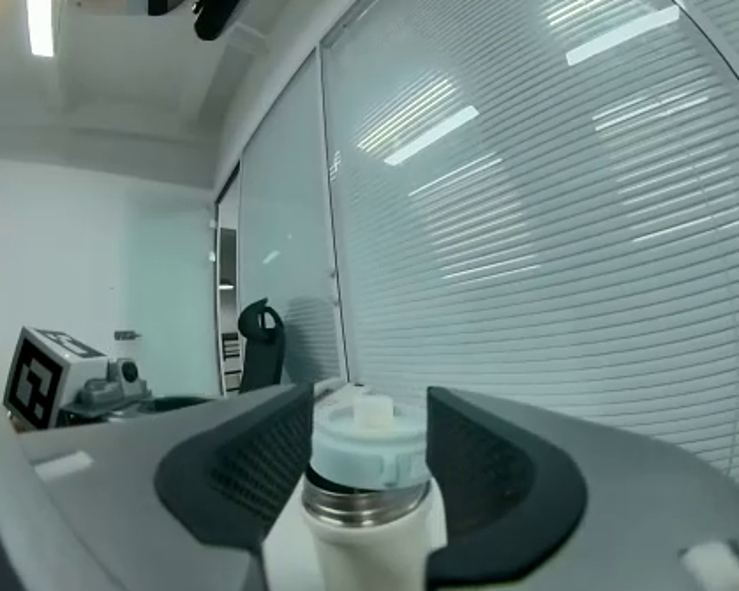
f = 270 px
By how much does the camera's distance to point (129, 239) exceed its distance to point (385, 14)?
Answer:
Approximately 122 centimetres
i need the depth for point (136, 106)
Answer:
Approximately 190 centimetres
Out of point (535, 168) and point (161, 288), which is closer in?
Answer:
Point (535, 168)
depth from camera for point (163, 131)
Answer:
Approximately 212 centimetres
